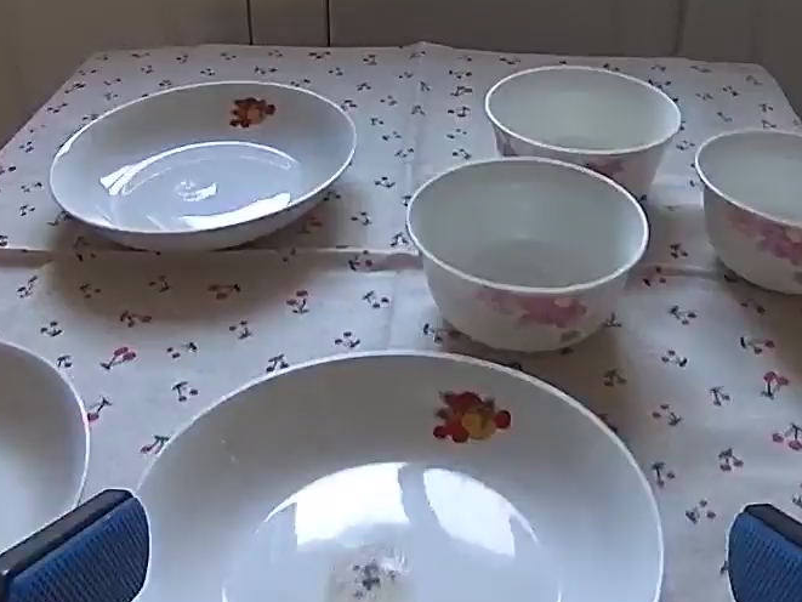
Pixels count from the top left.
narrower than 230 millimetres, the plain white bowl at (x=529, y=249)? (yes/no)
yes
